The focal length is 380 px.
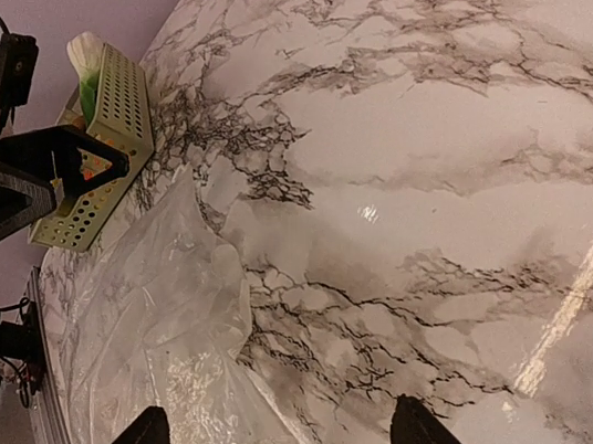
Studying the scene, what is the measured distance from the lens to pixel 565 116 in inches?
5.72

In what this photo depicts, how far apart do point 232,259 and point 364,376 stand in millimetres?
127

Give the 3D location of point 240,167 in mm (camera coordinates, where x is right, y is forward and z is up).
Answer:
(-43, 291, 42)

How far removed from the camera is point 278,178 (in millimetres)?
258

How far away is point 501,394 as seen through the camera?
129 mm

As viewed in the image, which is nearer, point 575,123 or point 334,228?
point 575,123

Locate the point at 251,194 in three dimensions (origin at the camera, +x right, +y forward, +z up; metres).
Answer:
(-0.032, 0.271, 0.019)

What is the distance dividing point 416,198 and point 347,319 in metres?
0.07

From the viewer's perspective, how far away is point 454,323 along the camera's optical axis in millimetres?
154

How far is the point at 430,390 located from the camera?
0.15m

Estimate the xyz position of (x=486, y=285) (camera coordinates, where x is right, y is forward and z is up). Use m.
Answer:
(0.083, 0.150, -0.027)

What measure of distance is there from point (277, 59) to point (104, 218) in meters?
0.29

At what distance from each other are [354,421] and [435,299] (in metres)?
0.07

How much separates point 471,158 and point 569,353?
10.1 centimetres

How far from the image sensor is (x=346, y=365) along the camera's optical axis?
18.0 cm

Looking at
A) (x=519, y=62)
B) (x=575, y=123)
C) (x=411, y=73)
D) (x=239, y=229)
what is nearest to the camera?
(x=575, y=123)

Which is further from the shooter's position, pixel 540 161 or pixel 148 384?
pixel 148 384

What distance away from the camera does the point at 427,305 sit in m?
0.17

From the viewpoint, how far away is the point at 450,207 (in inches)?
6.81

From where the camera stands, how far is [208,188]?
1.020 ft

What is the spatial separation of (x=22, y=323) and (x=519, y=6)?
869 millimetres

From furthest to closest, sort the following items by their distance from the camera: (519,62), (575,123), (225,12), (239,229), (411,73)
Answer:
(225,12) > (239,229) > (411,73) > (519,62) > (575,123)

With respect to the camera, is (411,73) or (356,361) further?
(411,73)
